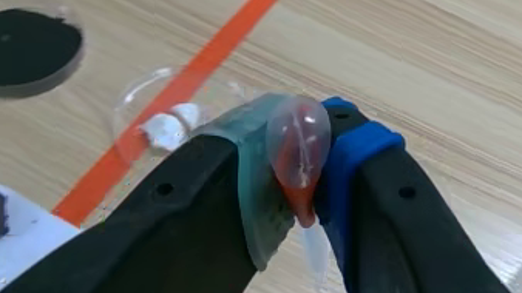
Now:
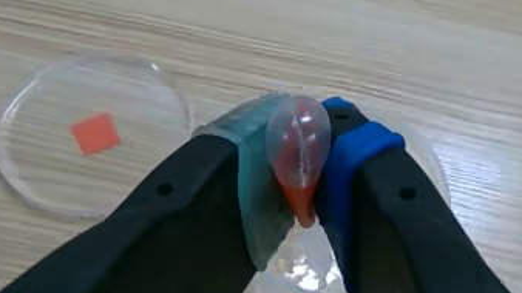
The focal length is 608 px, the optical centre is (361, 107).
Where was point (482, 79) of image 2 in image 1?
out of view
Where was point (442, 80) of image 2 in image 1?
out of view
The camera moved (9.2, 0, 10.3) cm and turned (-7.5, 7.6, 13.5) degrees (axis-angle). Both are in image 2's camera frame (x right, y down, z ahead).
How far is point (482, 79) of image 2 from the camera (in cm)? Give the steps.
Match in image 1: out of view, so can't triangulate
Estimated depth ~ 36.2 cm
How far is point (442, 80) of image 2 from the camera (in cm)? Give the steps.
Match in image 1: out of view, so can't triangulate
Estimated depth ~ 35.7 cm
